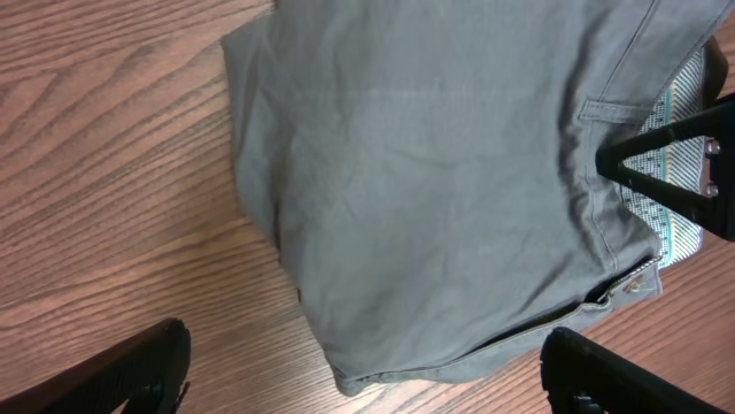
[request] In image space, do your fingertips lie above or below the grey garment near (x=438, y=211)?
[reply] In the shot, the fingertips are below the grey garment near (x=438, y=211).
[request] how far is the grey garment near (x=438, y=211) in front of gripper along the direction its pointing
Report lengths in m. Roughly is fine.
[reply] Only counting the approach direction, the grey garment near (x=438, y=211) is forward of the fingertip plane by 0.13 m.
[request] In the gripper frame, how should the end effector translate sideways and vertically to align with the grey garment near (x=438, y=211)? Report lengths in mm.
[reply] The in-plane displacement from the gripper axis to the grey garment near (x=438, y=211) amounts to 42 mm right and 28 mm down.
